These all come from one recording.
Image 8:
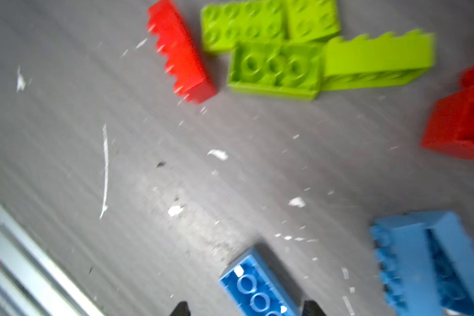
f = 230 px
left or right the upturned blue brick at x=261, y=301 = right
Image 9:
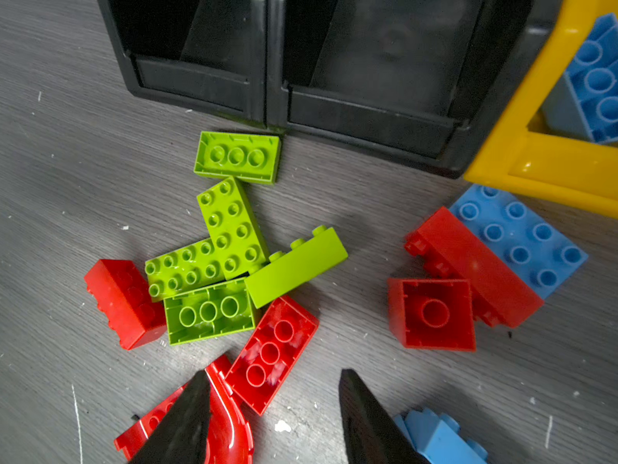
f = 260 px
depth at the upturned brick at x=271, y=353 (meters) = 0.165
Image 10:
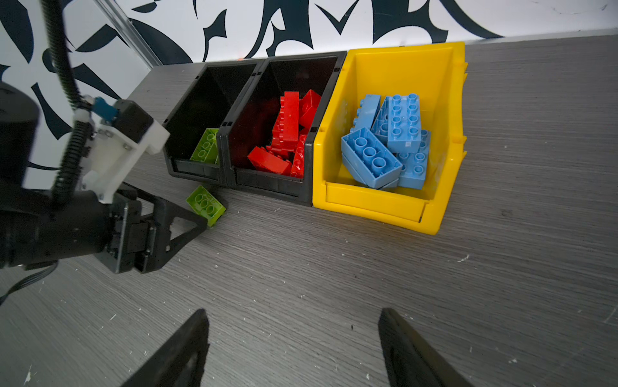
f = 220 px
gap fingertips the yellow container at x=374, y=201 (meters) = 0.138
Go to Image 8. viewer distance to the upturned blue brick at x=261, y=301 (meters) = 0.177
